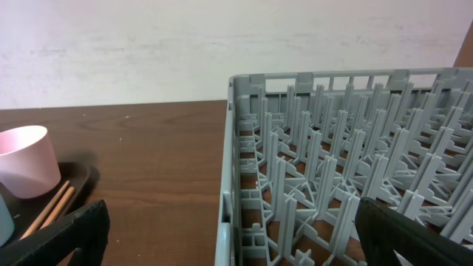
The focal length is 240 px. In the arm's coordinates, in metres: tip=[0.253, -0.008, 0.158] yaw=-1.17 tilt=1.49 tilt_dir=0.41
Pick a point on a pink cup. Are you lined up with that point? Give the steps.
Pink cup: pixel (30, 174)
Where the gripper would land if lowered straight down: below the picture
Offset right in the picture ≈ -0.281 m
Offset up in the picture ≈ 0.182 m
Picture right, in the arm's axes = (cos(yaw), sin(yaw)) = (cos(-1.17), sin(-1.17)) = (0.390, -0.921)
Picture up, in the arm's axes = (-sin(yaw), cos(yaw)) = (0.921, 0.390)
Move = offset right · picture right + offset up · picture up = -0.281 · (0.390, -0.921) + 0.182 · (0.921, 0.390) = (0.058, 0.330) m
Goal = tip + move = (0.253, -0.008) + (0.058, 0.330) = (0.311, 0.322) m
Distance to move = √(0.058² + 0.330²) = 0.335 m
Lined up (within 0.02 m)? 0.335 ≥ 0.02, so no
